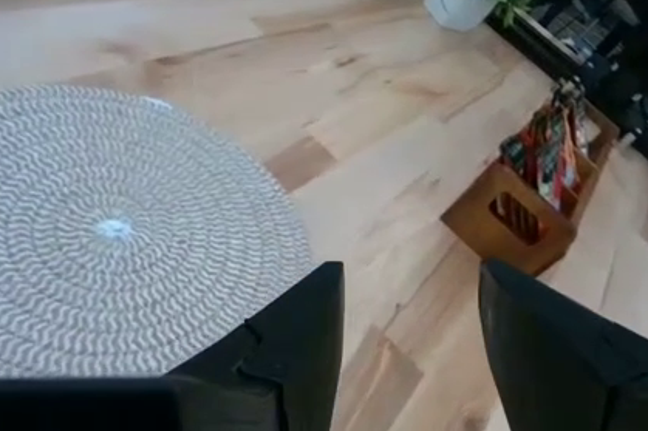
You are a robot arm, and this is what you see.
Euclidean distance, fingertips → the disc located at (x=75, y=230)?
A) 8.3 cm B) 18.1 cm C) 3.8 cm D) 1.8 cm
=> B)
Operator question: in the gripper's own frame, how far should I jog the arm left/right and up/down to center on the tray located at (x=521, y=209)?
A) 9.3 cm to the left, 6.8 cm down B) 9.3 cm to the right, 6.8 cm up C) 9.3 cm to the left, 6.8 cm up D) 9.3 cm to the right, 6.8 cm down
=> D)
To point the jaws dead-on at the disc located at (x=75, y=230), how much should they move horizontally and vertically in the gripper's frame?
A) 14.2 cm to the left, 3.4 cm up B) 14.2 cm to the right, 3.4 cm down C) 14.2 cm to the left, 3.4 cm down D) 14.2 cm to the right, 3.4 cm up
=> C)
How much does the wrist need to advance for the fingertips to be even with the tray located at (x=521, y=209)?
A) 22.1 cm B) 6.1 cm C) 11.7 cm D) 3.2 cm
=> A)
